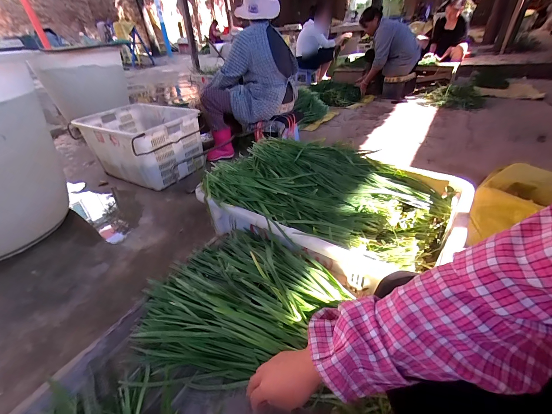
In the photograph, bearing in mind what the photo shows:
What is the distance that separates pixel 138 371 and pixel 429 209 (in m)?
0.802

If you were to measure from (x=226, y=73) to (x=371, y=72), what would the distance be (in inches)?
57.47

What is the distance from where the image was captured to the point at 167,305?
53.9 centimetres

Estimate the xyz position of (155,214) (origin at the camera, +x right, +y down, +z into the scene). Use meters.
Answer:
(-0.603, 0.038, 1.338)

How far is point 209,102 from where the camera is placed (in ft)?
5.084

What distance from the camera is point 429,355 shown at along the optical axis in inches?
9.96

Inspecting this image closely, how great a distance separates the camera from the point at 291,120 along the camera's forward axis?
1.705 m

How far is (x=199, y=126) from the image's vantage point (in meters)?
1.595

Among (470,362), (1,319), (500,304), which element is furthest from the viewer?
(1,319)

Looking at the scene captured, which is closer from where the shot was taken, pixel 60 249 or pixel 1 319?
pixel 1 319

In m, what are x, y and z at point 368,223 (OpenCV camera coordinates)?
(0.230, 0.041, 0.666)

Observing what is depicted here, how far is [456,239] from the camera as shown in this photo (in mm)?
599

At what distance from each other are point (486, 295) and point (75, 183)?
2.130m

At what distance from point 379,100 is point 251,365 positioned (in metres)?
2.597

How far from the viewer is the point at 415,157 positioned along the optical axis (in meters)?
1.642

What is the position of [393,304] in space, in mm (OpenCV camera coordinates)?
(124, 103, 284)

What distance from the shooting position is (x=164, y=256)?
1102 mm

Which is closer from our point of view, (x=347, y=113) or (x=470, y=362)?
(x=470, y=362)

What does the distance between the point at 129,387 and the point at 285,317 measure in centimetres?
27.1

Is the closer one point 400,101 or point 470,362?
point 470,362

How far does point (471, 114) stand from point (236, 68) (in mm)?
1854

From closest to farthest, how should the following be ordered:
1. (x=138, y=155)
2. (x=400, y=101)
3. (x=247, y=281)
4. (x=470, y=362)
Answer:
(x=470, y=362), (x=247, y=281), (x=138, y=155), (x=400, y=101)

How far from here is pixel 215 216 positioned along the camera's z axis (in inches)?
30.44
